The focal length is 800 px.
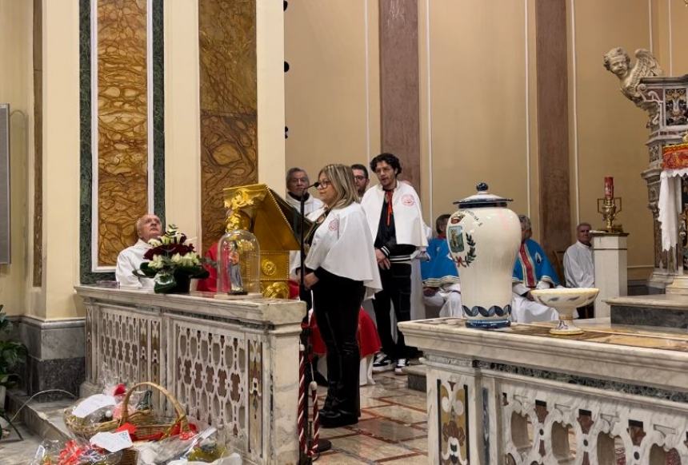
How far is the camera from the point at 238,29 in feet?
22.5

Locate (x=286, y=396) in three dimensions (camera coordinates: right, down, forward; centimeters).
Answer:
(-25, 71, 346)

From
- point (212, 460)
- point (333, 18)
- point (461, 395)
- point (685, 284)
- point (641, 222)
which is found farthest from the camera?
point (641, 222)

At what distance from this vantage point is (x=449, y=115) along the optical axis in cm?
988

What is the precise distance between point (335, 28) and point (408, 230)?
327 cm

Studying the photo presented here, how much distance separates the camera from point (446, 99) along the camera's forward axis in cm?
984

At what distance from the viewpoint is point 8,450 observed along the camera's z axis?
17.5ft

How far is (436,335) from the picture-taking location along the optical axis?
8.17 feet

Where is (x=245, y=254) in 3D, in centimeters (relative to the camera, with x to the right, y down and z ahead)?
(-50, 11, 404)

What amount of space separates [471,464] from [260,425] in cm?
139

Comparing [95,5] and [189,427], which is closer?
[189,427]

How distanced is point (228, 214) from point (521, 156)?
6.72m

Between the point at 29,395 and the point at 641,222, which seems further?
the point at 641,222

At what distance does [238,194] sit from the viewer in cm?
446

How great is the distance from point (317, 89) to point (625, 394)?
7350 millimetres

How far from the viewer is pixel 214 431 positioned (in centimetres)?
370

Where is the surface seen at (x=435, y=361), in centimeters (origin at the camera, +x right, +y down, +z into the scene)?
(29, 41, 254)

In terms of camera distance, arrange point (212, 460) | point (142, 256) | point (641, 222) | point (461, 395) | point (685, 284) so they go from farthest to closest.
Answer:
1. point (641, 222)
2. point (142, 256)
3. point (685, 284)
4. point (212, 460)
5. point (461, 395)

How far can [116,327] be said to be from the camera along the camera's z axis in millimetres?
5398

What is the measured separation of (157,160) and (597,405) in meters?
5.12

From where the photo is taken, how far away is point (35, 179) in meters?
6.51

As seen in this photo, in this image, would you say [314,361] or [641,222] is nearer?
[314,361]

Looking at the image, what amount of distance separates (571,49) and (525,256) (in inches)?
151
